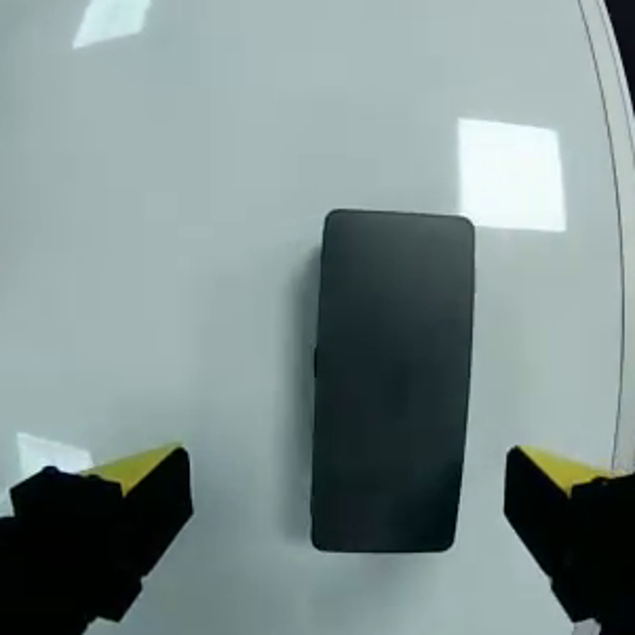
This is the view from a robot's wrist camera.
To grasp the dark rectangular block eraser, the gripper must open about 48 mm.
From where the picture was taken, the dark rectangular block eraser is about 138 mm away.
